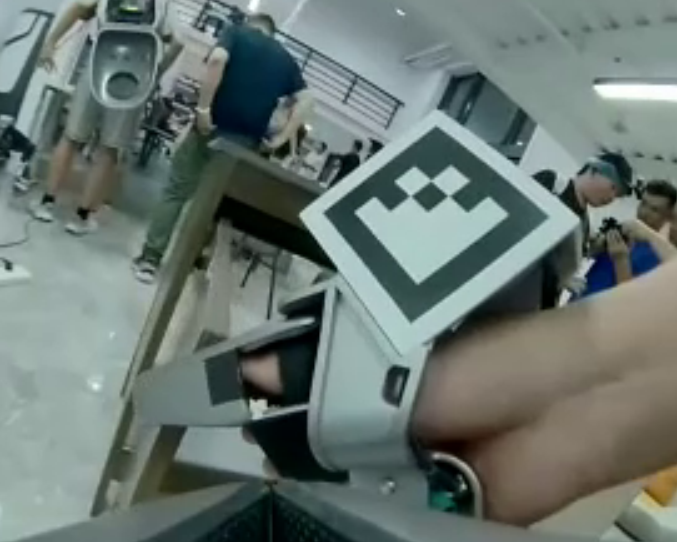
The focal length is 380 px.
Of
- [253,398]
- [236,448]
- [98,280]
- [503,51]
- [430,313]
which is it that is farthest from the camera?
[503,51]

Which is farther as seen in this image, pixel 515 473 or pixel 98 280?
pixel 98 280

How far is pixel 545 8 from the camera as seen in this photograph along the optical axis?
246.0cm

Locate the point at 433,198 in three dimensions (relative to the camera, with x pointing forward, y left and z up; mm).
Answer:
(114, -29, 22)

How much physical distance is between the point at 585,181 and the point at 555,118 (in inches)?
111.24

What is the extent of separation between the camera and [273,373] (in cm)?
13.3

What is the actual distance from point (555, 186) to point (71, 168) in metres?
2.488

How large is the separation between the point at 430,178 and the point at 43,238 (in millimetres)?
1995

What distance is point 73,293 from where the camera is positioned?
4.077 feet

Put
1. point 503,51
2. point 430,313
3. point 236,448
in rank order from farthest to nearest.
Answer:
point 503,51, point 236,448, point 430,313

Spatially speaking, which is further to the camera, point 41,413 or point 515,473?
point 41,413

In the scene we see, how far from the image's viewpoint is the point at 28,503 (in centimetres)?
50.8

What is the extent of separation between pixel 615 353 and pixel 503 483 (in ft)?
0.176

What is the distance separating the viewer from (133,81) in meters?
1.722

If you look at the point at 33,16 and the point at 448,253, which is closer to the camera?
the point at 448,253

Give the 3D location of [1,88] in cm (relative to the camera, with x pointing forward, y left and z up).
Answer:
(215.4, 261.0, 155.9)

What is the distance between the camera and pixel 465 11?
2.971m

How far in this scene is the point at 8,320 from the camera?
0.908 m

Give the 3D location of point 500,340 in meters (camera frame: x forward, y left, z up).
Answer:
(0.109, -0.048, -0.020)

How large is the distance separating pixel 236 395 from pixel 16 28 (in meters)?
3.665

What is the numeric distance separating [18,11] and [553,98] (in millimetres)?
4864

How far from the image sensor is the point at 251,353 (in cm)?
13.5

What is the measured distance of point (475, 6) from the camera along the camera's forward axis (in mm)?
2861
